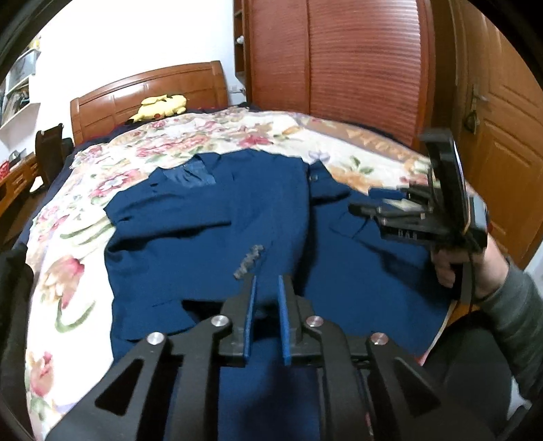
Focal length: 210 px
So which is further, the spot at pixel 306,128 or the spot at pixel 300,63? -> the spot at pixel 300,63
So which is further, the spot at pixel 138,289 or the spot at pixel 103,159? -> the spot at pixel 103,159
So which is further, the spot at pixel 345,101 or the spot at pixel 306,96? -> the spot at pixel 306,96
The spot at pixel 196,280 — depth? -> 23.5cm
Length of the straight line joining the spot at pixel 345,101 and the spot at pixel 196,280? -> 102.8cm
Calculate the distance from the spot at pixel 306,96 to the spot at pixel 300,63. -> 22.2cm
